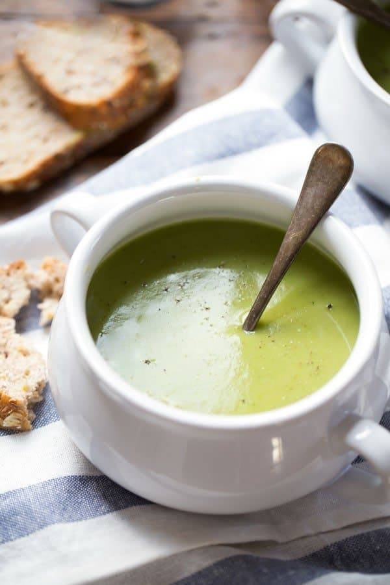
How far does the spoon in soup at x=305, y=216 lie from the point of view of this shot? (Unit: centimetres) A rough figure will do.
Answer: 49 centimetres
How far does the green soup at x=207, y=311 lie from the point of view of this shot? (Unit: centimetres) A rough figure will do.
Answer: 49 centimetres
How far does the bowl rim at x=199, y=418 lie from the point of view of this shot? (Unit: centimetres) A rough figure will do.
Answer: 43 centimetres
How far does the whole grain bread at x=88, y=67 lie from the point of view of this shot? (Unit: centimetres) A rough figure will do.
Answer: 74 centimetres
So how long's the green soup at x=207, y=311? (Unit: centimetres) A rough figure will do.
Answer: 11 centimetres
